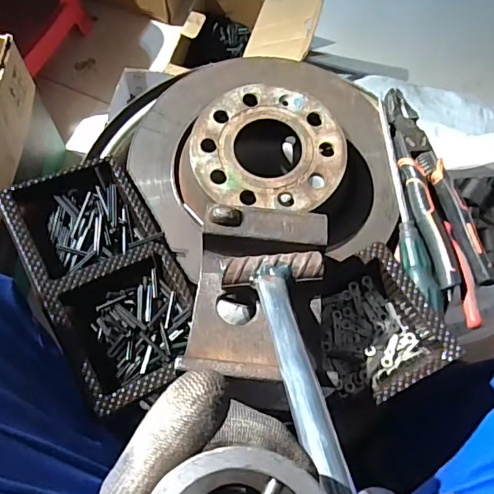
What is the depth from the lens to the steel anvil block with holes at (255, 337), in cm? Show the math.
Edges: (267, 208), (242, 378)
Actual span across the view: about 13.5 cm
Apparent span = sqrt((267 - 242)^2 + (378 - 208)^2) = 172 px
Focal length: about 480 px
Depth = focal length * actual span / apparent span = 480 * 13.5 / 172 = 37.7 cm
